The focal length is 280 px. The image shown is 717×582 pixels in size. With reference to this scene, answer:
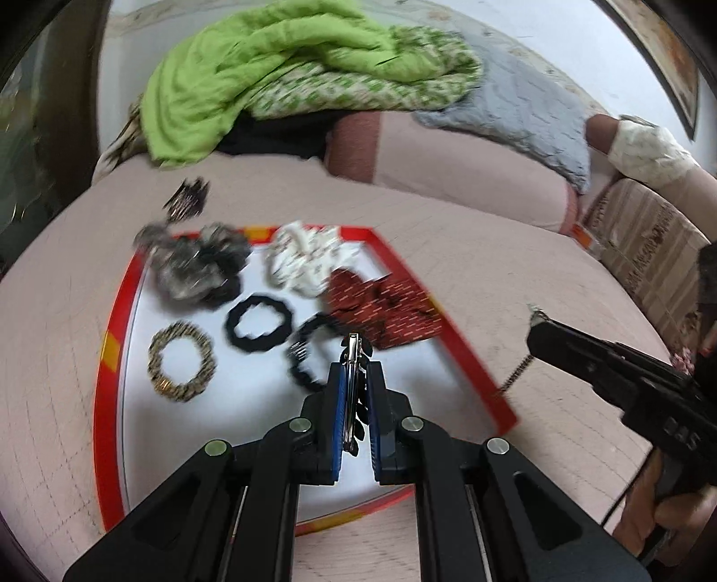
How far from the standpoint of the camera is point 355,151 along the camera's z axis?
53.8cm

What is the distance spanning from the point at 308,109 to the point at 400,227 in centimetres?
35.1

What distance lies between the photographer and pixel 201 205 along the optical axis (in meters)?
0.325

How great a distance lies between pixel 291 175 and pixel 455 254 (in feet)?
1.077

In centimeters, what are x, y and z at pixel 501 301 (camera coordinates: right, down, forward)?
(19.0, 0.1, 32.8)

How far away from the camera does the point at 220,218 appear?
0.324 metres

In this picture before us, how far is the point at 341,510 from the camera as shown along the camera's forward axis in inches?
4.81

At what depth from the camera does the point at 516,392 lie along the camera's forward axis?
219mm

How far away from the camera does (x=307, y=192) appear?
440 millimetres

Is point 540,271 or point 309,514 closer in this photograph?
point 309,514

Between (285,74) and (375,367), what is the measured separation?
26.24 inches

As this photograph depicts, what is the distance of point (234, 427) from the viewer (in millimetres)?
143

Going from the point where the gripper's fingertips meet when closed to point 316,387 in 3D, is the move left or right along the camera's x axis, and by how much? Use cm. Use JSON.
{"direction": "left", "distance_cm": 2.6}

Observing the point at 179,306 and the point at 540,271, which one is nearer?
the point at 179,306

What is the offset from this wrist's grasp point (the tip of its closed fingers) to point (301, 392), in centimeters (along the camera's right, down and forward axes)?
(-3.6, 2.6, 4.2)

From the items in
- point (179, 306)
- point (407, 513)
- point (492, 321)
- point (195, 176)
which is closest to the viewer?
point (407, 513)

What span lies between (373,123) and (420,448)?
61.7 cm

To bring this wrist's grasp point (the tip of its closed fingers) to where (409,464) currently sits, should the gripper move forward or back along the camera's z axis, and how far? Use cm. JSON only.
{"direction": "back", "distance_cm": 6.4}

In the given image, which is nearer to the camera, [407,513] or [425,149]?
[407,513]

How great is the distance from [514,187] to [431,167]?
0.828 feet

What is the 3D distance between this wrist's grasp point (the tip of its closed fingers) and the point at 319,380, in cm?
6.1

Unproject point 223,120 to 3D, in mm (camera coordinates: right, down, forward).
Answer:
(-285, -386, 450)

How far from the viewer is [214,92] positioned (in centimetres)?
37.6

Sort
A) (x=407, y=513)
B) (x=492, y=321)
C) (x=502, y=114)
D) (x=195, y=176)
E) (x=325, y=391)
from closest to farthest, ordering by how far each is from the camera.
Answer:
(x=325, y=391), (x=407, y=513), (x=492, y=321), (x=195, y=176), (x=502, y=114)

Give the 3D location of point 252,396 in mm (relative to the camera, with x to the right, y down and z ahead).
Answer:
(-67, 62, 162)

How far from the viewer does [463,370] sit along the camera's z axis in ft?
0.685

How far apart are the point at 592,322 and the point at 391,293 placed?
0.404m
